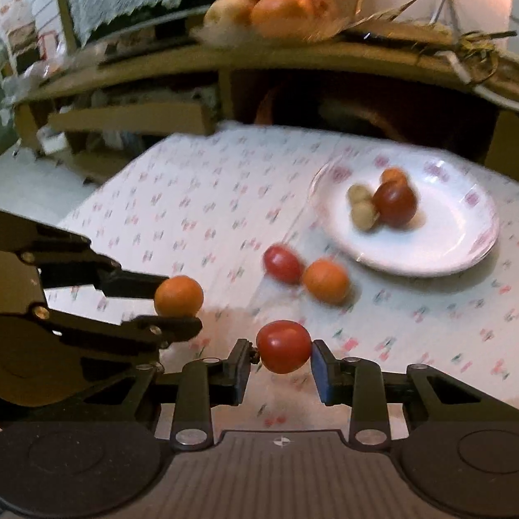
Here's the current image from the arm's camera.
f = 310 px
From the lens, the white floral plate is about 0.26 m away.
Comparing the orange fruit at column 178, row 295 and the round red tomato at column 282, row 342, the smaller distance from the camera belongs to the round red tomato.
